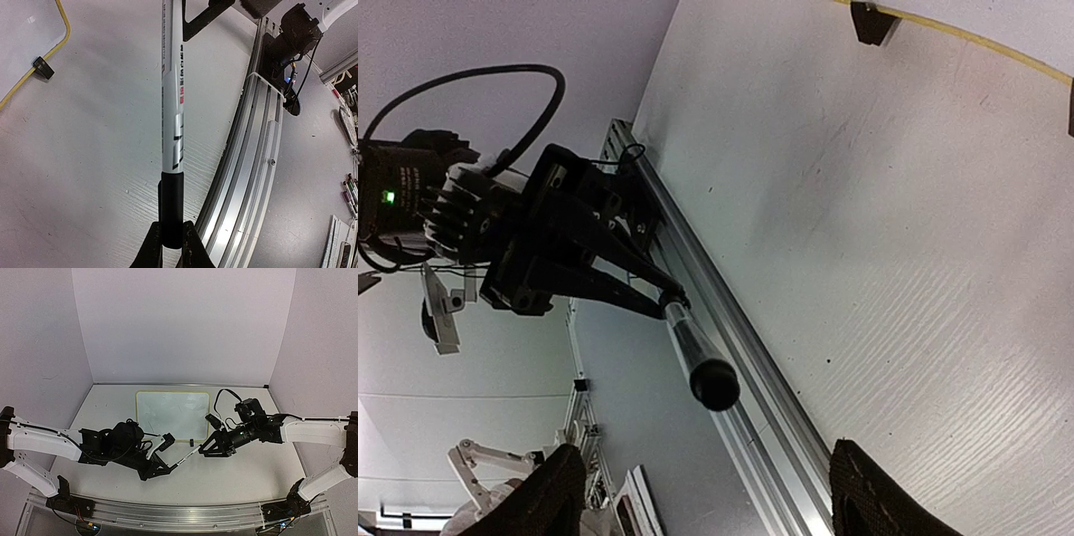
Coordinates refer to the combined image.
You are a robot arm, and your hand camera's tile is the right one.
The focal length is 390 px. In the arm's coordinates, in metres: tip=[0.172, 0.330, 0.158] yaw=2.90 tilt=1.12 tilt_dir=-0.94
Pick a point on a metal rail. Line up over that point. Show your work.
Metal rail: at (727, 335)
Going straight down, the gripper lands at: (957, 383)
Offset right in the picture ≈ -0.213 m
Offset up in the picture ≈ 0.031 m
Picture right, in the arm's axes = (cos(yaw), sin(yaw)) = (cos(2.90), sin(2.90)) = (-0.971, 0.239)
Picture up, in the arm's axes = (-sin(yaw), cos(yaw)) = (-0.239, -0.971)
Move = offset right × picture right + offset up × picture up = -0.213 × (-0.971, 0.239) + 0.031 × (-0.239, -0.971) = (0.199, -0.081) m
New position = tip + move = (0.172, 0.330) + (0.199, -0.081) = (0.371, 0.249) m
Length of the move = √(0.199² + (-0.081)²) = 0.215 m
Lined up before moving (within 0.02 m)? 0.215 ≥ 0.02, so no
